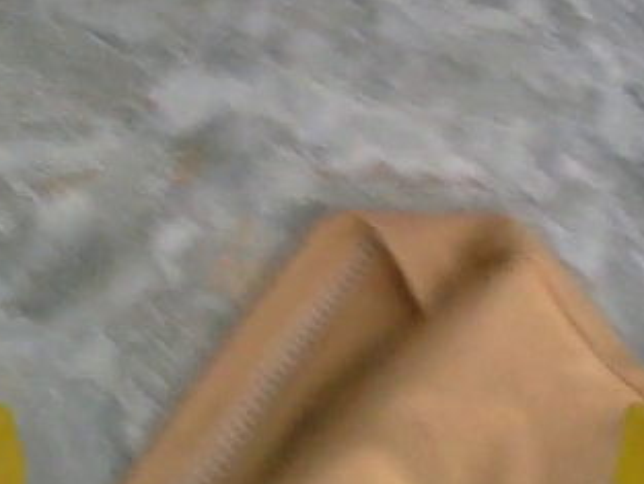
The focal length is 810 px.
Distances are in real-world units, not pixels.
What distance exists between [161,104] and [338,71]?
4.6 centimetres

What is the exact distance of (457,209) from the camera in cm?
21.1

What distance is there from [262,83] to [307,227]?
3.7 centimetres

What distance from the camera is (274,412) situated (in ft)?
0.636

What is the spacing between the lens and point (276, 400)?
194 millimetres

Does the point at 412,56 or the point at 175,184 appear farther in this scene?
the point at 412,56

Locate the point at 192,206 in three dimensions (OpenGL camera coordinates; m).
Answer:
(-0.030, 0.008, -0.189)

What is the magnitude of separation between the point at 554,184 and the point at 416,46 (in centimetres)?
5.4

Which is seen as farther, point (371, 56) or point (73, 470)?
point (371, 56)

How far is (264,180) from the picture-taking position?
195 millimetres

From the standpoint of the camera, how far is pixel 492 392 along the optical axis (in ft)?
0.697

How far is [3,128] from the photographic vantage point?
17.6cm

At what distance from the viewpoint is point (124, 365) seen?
183 millimetres

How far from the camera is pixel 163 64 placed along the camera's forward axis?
7.38 inches

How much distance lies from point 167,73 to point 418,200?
7.1 cm

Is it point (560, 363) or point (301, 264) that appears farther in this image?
point (560, 363)

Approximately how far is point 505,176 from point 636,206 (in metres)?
0.043

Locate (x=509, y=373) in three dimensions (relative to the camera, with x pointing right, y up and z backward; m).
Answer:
(0.048, -0.033, -0.214)

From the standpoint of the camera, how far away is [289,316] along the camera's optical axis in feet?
0.642

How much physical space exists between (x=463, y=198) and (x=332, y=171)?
0.121 ft

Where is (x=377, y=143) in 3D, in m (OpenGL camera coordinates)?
(0.014, 0.025, -0.205)
